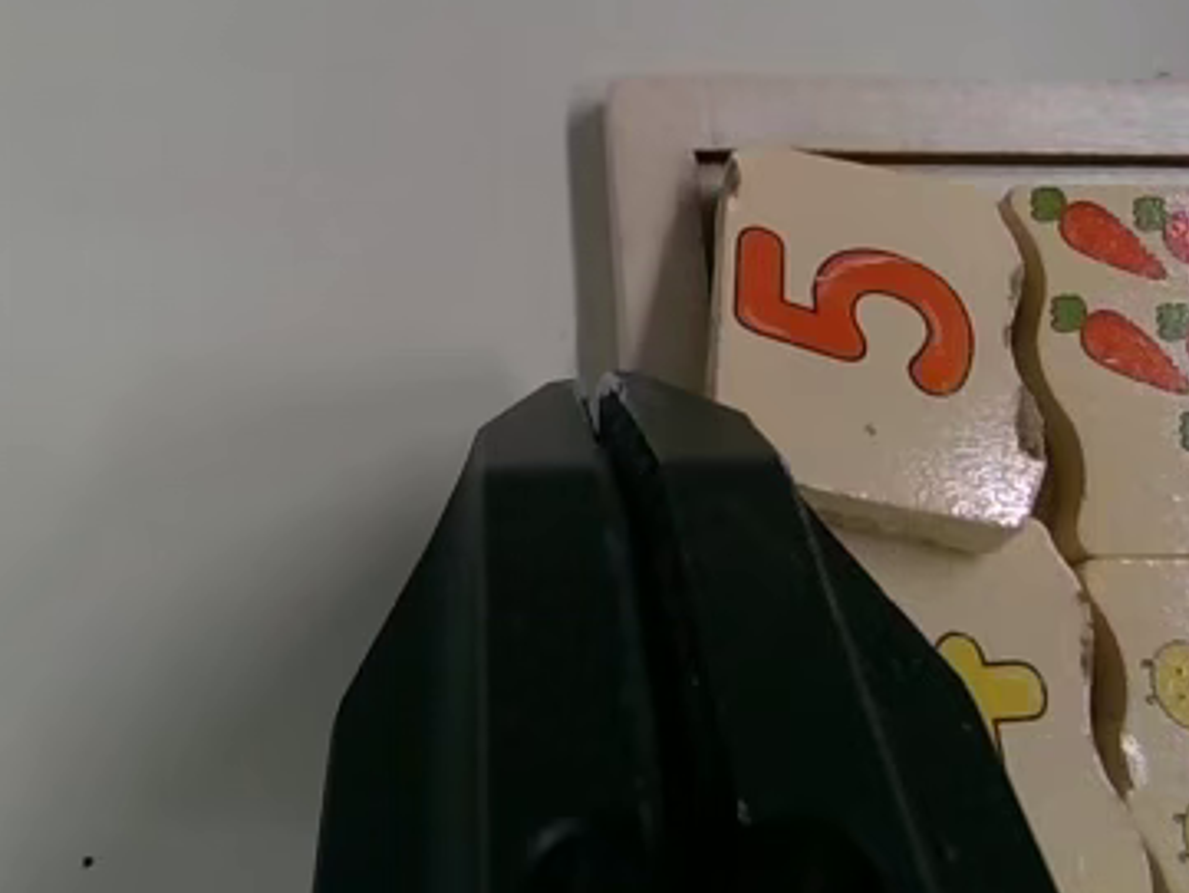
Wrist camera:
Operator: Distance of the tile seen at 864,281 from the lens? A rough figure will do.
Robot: Roughly 12 centimeters from the viewpoint.
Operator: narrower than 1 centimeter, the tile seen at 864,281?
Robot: No
